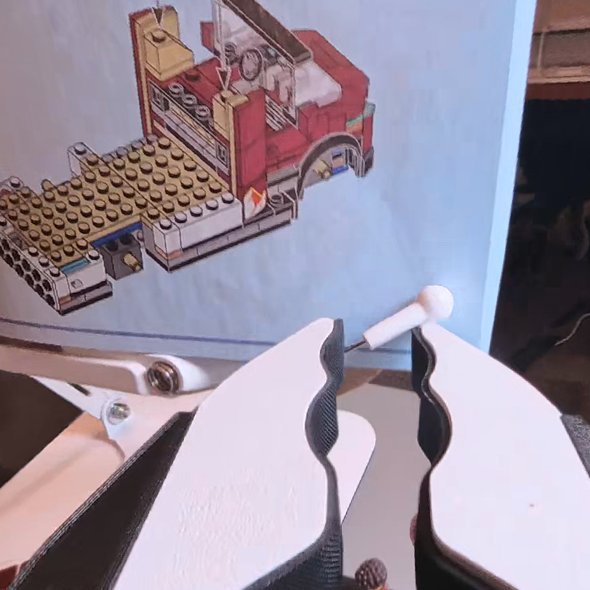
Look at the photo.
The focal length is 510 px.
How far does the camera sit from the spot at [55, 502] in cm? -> About 34.1 cm.
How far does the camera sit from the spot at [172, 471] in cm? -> About 8.4 cm.
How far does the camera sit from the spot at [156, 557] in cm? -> About 6.9 cm.
